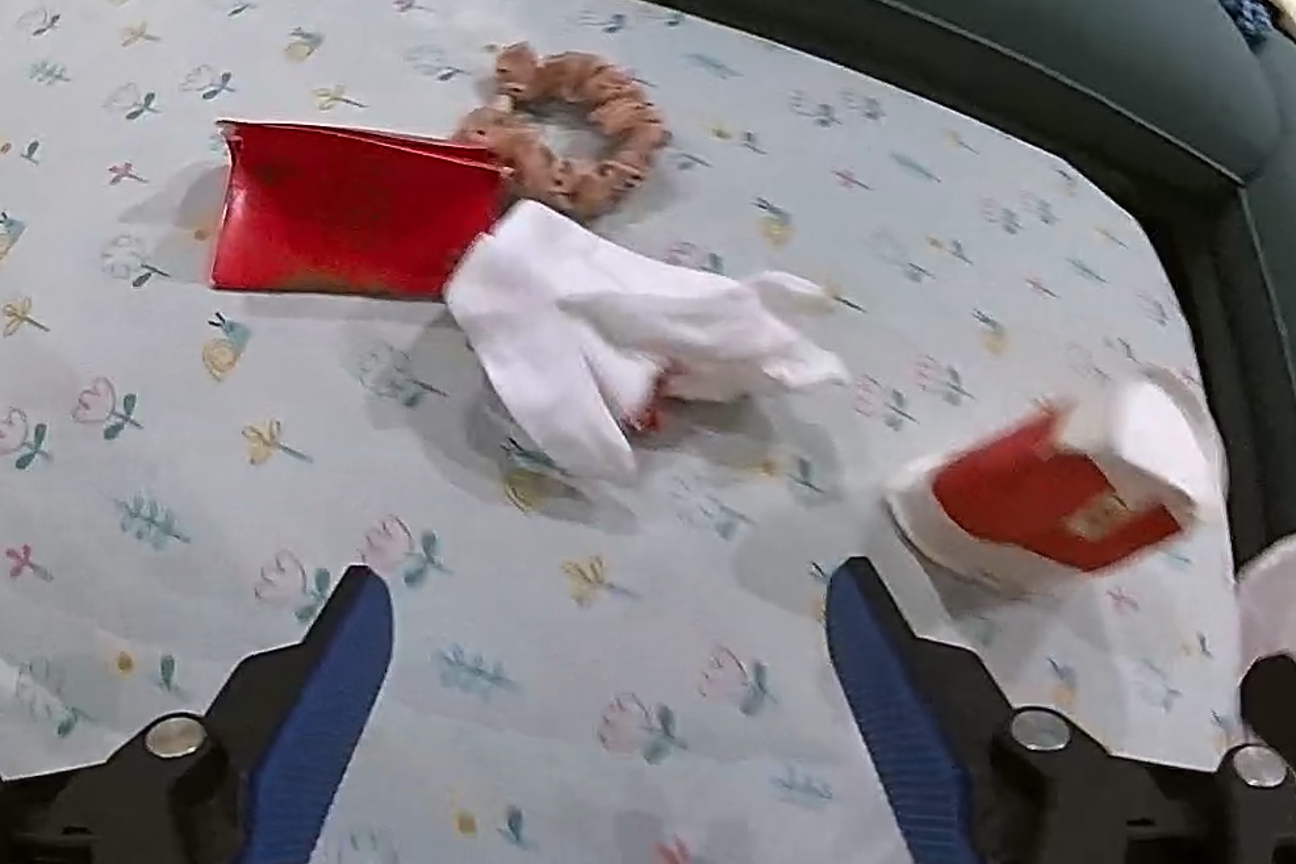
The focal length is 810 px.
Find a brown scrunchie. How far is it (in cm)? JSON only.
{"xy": [582, 129], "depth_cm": 29.1}
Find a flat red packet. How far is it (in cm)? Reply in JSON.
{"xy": [351, 207], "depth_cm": 23.8}
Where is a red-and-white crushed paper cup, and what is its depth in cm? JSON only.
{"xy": [1060, 492], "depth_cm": 19.3}
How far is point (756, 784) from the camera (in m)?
0.20
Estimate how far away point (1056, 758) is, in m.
0.07
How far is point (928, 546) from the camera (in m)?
0.23
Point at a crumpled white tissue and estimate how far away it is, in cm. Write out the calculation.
Location: (628, 332)
Opposite edges: (604, 480), (665, 262)
Apparent span = √((665 - 604)² + (480 - 262)²) = 226 px
True span ≈ 6.4 cm
Depth = focal length · true span / apparent span = 810 · 6.4 / 226 = 22.9 cm
